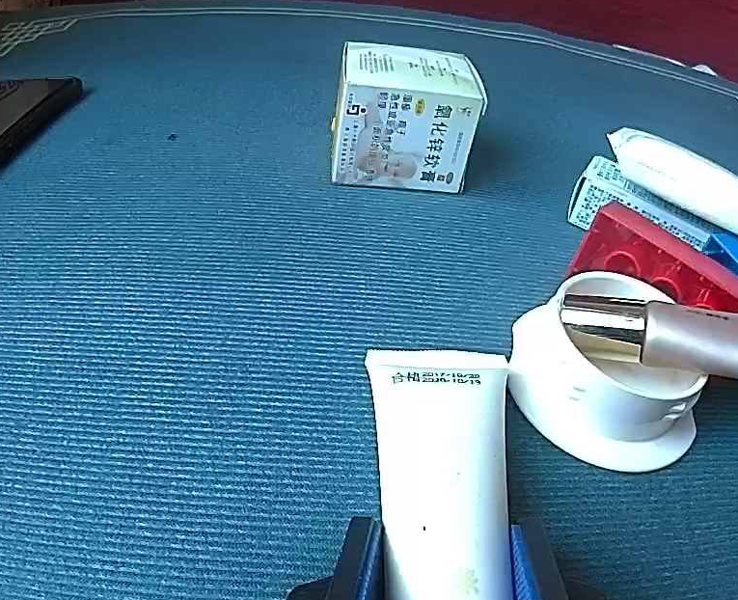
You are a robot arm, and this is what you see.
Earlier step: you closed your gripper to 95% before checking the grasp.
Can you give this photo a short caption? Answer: Gripper at a white tube on a blue cloth
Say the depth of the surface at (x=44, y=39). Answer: 0.354 meters
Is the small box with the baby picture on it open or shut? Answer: Shut
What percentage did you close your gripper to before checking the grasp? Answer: 95%
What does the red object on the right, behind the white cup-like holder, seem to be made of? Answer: It seems to be made of shiny, hard plastic.
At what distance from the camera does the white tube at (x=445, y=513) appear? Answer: 0.109 meters
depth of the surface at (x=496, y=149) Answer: 0.274 meters
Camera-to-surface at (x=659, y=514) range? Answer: 0.137 meters
